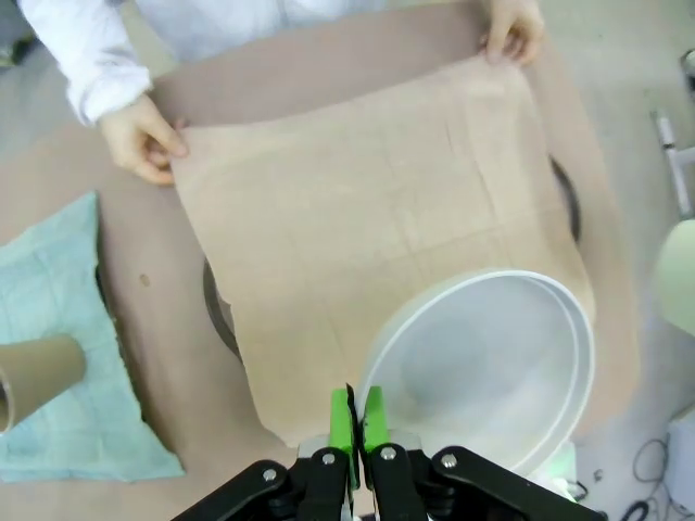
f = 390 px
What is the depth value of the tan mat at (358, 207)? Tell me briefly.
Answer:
The tan mat at (358, 207) lies at roughly 378mm from the camera.
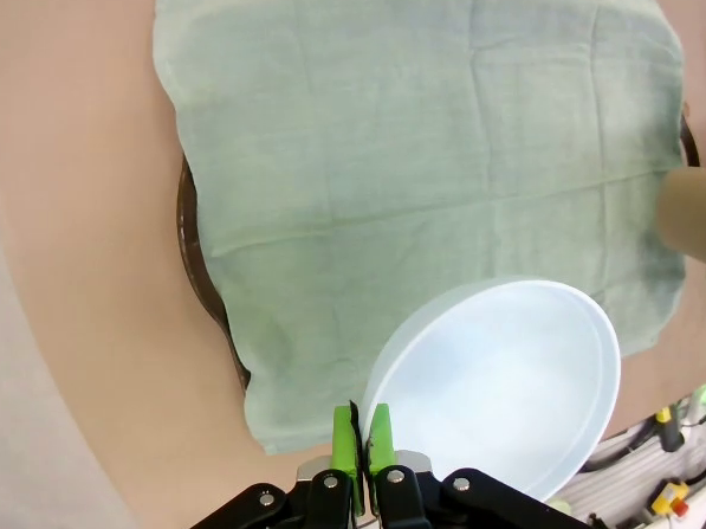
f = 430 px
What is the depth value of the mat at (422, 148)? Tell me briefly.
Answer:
The mat at (422, 148) lies at roughly 277mm from the camera.
